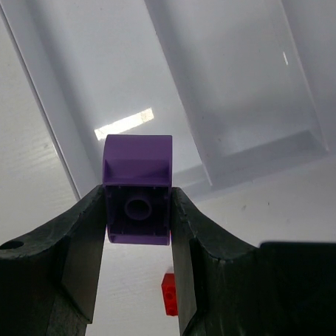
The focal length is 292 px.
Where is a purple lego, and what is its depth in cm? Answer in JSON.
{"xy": [137, 188], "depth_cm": 13.5}
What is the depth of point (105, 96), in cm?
25.2
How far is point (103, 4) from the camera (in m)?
0.236
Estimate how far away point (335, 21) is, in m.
0.201
